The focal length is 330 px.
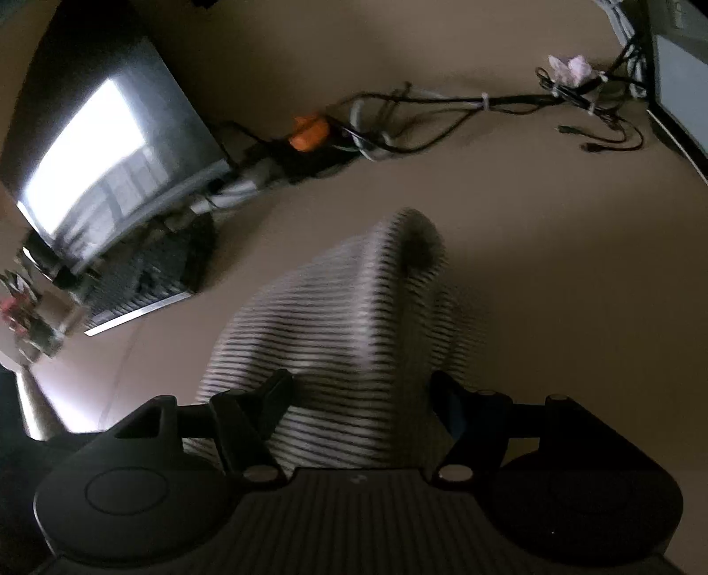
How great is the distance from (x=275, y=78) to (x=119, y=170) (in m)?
0.284

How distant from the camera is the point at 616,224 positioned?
0.637ft

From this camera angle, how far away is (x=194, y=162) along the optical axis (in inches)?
14.30

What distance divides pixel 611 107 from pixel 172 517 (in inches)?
17.43

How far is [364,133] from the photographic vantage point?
33.2cm

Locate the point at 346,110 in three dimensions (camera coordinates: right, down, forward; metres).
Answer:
(-0.018, -0.254, 0.388)

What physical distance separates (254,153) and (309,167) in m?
0.126

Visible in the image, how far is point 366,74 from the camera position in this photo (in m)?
0.348

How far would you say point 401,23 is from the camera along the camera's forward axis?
279 mm

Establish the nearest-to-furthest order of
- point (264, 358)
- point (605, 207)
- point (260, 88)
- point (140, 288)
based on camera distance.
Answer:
point (264, 358)
point (605, 207)
point (260, 88)
point (140, 288)

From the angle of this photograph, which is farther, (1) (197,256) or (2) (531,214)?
(1) (197,256)

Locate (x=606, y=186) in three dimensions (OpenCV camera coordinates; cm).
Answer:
(21.2, -9.9, 21.4)

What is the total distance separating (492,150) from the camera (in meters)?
0.298

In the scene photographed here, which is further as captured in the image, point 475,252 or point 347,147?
point 347,147

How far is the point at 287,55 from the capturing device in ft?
1.110

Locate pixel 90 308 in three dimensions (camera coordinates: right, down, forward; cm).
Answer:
(-59.2, 1.6, 54.4)

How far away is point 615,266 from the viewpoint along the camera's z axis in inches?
7.08

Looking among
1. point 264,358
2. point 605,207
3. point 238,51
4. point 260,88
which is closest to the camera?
point 264,358

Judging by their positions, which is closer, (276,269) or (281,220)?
(276,269)

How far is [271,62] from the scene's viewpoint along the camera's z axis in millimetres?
350

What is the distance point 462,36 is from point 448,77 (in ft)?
0.199

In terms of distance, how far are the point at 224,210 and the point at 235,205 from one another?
1.21 inches

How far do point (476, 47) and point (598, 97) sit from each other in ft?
0.501
